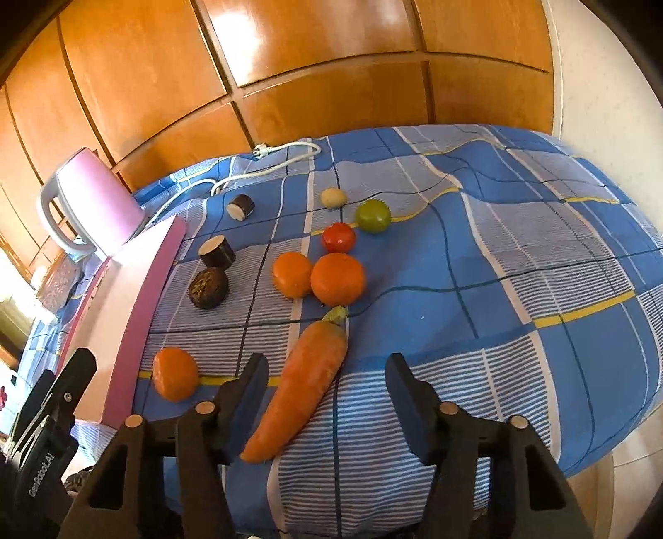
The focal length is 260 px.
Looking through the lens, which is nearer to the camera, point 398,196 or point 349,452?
point 349,452

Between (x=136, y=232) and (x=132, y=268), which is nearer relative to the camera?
(x=132, y=268)

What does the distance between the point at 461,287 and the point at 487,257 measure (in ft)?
0.147

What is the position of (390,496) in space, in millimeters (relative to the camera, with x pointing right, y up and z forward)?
(33, -107, 95)

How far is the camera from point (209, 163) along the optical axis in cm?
47.6

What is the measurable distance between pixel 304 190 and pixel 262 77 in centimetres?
29.5

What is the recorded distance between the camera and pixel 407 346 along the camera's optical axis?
15.1 cm

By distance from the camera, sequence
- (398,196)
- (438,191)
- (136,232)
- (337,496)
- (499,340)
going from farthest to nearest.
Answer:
(136,232) → (398,196) → (438,191) → (499,340) → (337,496)

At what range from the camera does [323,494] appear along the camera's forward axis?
0.340 ft

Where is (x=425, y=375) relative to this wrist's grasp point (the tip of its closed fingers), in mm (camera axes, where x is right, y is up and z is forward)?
(57, -15, 6)

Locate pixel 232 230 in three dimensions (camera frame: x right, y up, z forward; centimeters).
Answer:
(-12.0, 7.4, 30.5)

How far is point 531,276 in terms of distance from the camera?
153 mm

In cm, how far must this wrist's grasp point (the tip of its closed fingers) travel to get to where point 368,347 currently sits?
3.8

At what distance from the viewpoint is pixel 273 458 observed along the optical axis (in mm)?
122

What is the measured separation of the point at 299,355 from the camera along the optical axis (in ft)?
0.474

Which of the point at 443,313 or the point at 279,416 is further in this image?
the point at 443,313

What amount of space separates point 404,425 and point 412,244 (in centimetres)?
16.0

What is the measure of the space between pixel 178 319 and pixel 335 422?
0.179 meters

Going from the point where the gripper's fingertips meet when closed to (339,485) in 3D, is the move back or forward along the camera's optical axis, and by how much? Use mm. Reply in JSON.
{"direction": "back", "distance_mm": 23}

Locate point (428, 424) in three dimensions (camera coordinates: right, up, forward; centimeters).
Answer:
(3.2, -4.2, 6.6)

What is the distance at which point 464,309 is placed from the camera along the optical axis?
0.513 ft

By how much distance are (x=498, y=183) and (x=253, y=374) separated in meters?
0.332

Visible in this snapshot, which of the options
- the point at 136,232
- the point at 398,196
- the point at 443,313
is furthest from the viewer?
the point at 136,232

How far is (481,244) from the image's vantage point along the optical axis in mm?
191

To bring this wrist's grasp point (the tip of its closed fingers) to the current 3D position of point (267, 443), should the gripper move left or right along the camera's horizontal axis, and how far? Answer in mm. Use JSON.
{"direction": "left", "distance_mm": 33}

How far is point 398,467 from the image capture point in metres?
0.105

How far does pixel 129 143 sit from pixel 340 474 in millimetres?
728
